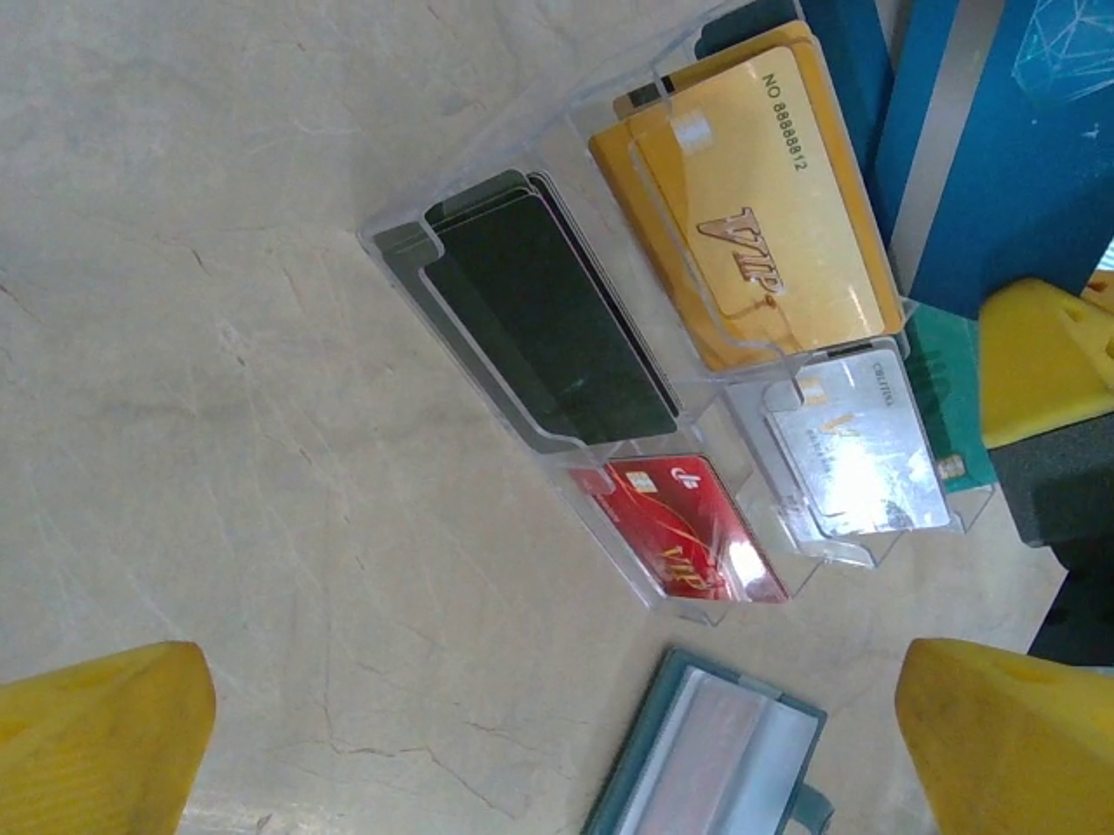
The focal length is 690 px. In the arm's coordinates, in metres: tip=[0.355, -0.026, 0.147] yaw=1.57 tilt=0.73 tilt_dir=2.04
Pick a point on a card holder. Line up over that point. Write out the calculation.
Card holder: pixel (714, 766)
Spot straight below the gripper: (267, 494)
Error right in the picture ~ 0.193 m
Error up in the picture ~ -0.165 m
Picture right, in the arm's axes = (cos(yaw), sin(yaw)) = (cos(1.57), sin(1.57)) = (0.001, 1.000)
Picture up, in the arm's axes = (-sin(yaw), cos(yaw)) = (-1.000, 0.001)
Move = error right * picture right + error up * picture up = 0.193 * (0.001, 1.000) + (-0.165) * (-1.000, 0.001) = (0.165, 0.193) m
Target = tip + move = (0.355, -0.026) + (0.165, 0.193) = (0.520, 0.167) m
Distance to move = sqrt(0.165**2 + 0.193**2) = 0.254 m
Lined up already (within 0.02 m)? 0.254 >= 0.02, so no
